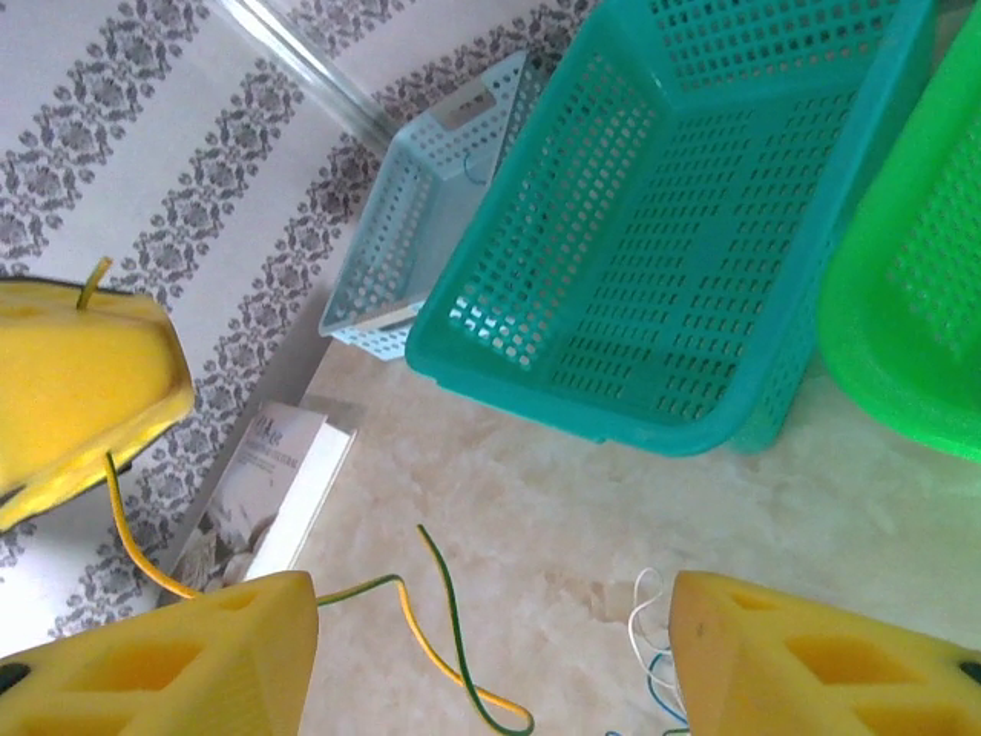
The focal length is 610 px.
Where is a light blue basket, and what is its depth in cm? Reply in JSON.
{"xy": [440, 161], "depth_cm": 73.6}
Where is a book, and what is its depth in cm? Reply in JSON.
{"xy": [250, 532], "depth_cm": 59.1}
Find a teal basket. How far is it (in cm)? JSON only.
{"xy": [624, 295], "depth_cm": 45.8}
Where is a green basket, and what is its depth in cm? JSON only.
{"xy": [900, 290], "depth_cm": 25.1}
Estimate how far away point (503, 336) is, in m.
0.46
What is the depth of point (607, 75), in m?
0.48
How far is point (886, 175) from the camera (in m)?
0.25
